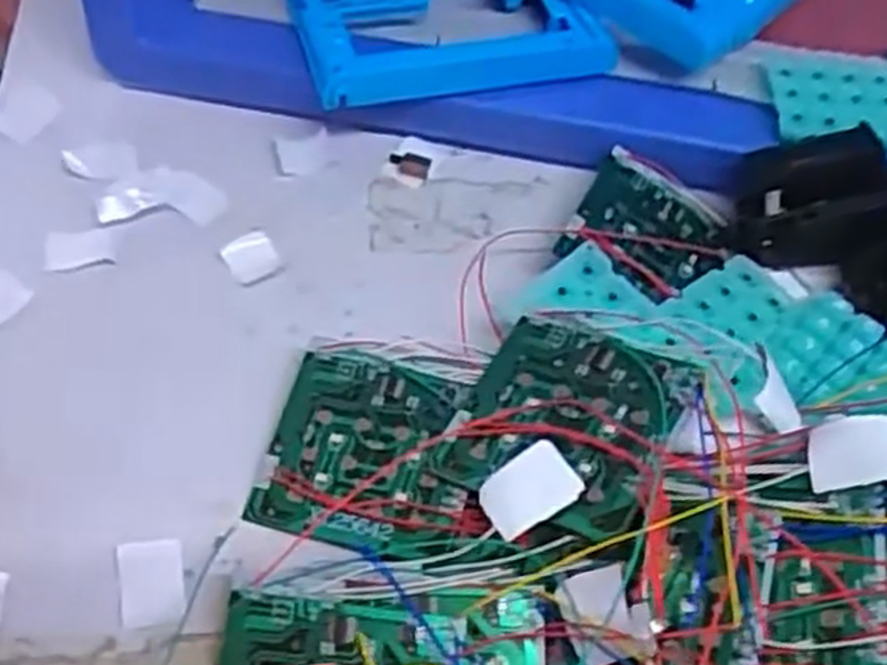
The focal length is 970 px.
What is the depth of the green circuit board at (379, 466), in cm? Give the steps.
Edge pixels: (244, 517), (482, 519)
Actual span ≈ 8.1 cm
Span in the image = √((482 - 244)² + (519 - 517)²) = 238 px
Depth = focal length · actual span / span in the image = 970 · 8.1 / 238 = 33.0 cm
